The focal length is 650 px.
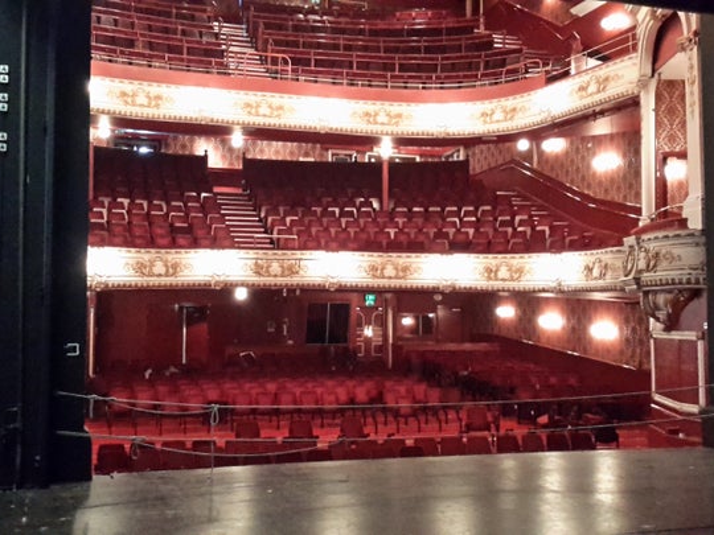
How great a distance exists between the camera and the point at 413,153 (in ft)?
60.7

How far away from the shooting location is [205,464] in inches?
244

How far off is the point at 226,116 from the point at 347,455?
7257mm

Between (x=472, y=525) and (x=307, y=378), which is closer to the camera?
(x=472, y=525)

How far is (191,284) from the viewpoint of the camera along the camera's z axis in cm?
1046

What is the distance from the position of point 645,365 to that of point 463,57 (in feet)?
27.2

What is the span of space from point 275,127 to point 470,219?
424cm

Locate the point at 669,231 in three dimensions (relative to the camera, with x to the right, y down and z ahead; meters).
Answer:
(3.27, -0.37, 6.86)

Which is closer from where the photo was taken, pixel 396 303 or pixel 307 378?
pixel 307 378

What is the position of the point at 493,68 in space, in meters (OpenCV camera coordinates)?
(3.11, -4.54, 14.88)

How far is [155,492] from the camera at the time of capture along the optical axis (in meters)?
4.17

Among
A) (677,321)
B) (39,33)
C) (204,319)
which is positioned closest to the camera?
(39,33)

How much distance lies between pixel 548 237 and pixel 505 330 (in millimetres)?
4051

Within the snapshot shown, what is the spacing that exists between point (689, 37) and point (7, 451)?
7986 mm

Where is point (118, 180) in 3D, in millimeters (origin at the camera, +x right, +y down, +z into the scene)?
(-5090, -1860, 13853)

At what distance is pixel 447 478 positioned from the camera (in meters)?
4.50

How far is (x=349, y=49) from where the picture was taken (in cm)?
1601

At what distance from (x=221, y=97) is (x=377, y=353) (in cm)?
663

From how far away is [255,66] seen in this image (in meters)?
14.4

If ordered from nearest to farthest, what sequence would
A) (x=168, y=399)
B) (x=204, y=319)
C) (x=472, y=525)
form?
(x=472, y=525), (x=168, y=399), (x=204, y=319)

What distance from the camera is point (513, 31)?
16.7 meters

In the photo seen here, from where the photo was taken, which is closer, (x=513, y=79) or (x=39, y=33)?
(x=39, y=33)

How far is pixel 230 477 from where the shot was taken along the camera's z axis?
178 inches
